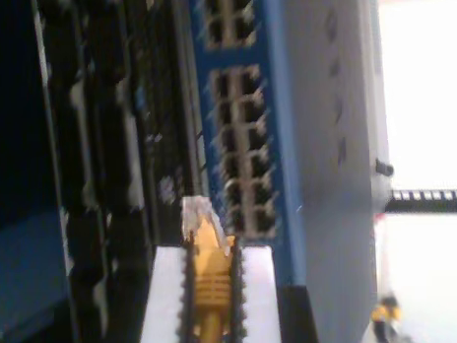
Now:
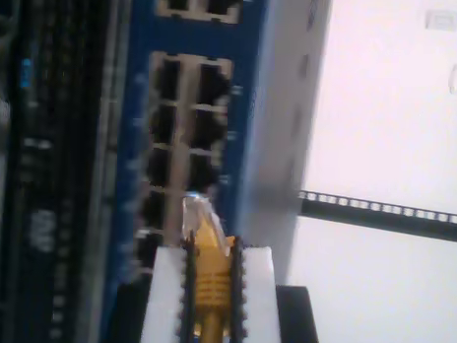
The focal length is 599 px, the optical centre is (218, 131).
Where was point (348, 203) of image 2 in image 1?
[453, 196]
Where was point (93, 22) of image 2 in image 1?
[172, 59]
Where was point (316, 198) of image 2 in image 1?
[422, 197]
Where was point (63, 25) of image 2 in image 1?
[156, 65]
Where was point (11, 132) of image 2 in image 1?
[138, 135]
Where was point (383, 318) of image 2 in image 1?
out of view
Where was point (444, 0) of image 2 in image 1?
out of view
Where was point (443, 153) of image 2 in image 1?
out of view
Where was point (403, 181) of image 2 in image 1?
out of view
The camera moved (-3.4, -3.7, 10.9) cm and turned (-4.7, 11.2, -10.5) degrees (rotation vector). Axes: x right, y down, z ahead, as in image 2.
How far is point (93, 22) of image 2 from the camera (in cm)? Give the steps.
Same point in image 1: (172, 59)
Lens distortion: small
Without the rotation = (172, 59) rotated by (4.7, -11.2, 10.5) degrees = (69, -13)
Shift in y = -13 − 22 = -35 px
Pixels from centre = -13 − 131 = -144 px
Depth = (focal length × move down − pixels from centre × move ahead) / shift = (599 × (-3.7) − (-144) × 10.9) / (-35) = (-2216.3 − (-1569.6)) / (-35) = -646.7 / (-35) = 18.5 cm
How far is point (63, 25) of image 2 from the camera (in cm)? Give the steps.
Same point in image 1: (156, 65)
Lens distortion: small
Without the rotation = (156, 65) rotated by (4.7, -11.2, 10.5) degrees = (51, -11)
Shift in y = -11 − 25 = -36 px
Pixels from centre = -11 − 131 = -142 px
Depth = (focal length × move down − pixels from centre × move ahead) / shift = (599 × (-3.7) − (-142) × 10.9) / (-36) = (-2216.3 − (-1547.8)) / (-36) = -668.5 / (-36) = 18.6 cm
